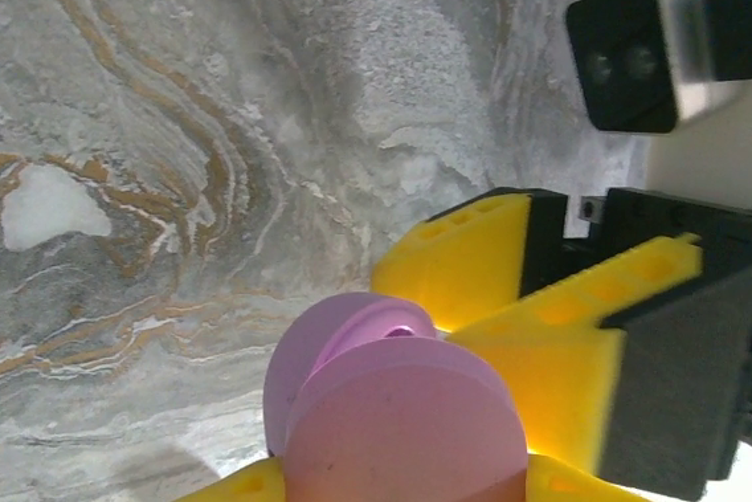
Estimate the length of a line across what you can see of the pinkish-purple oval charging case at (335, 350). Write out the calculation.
Real span ~ 3.7 cm
Edge pixels: (263, 405), (401, 300)
Span in the image = sqrt((401 - 263)**2 + (405 - 300)**2) = 173 px
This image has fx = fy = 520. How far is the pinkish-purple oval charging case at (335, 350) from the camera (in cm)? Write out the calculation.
Distance = focal length * real span / span in the image = 520 * 3.7 / 173 = 11.1 cm
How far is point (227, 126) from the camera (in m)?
0.140
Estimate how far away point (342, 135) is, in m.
0.173
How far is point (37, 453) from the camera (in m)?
0.123
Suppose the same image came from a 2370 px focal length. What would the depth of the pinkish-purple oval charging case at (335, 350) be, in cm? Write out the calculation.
Distance = focal length * real span / span in the image = 2370 * 3.7 / 173 = 50.7 cm
